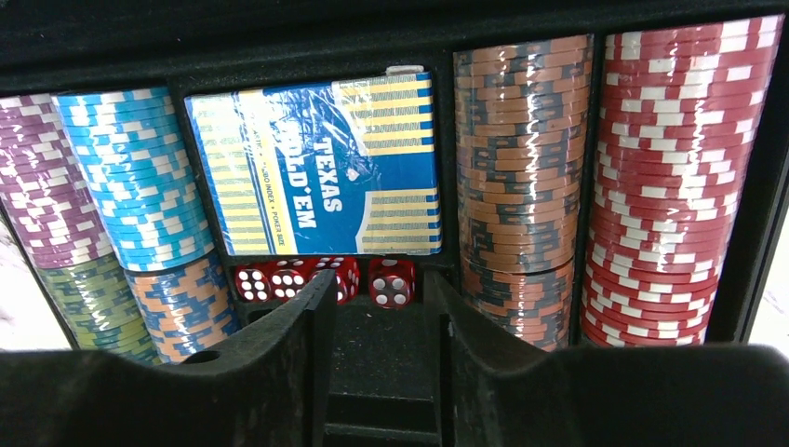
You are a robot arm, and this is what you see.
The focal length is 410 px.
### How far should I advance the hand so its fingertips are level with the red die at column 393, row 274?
Roughly 7 mm.

